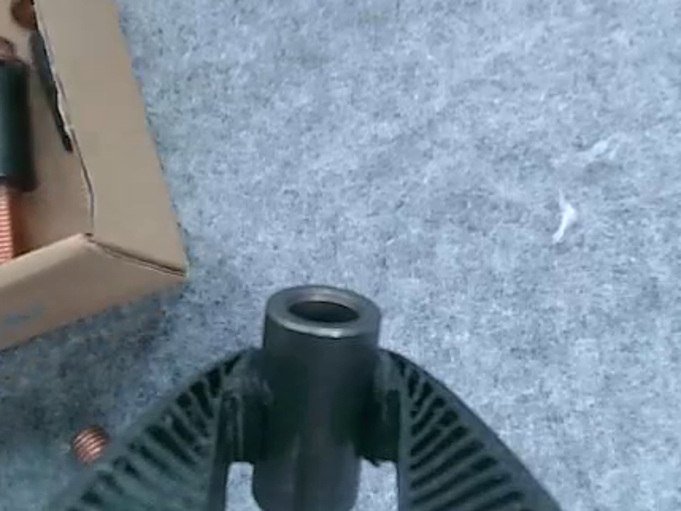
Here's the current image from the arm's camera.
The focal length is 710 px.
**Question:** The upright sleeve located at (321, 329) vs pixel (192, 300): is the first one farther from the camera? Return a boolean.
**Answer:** false

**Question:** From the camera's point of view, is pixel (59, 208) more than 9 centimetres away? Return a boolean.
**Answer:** true

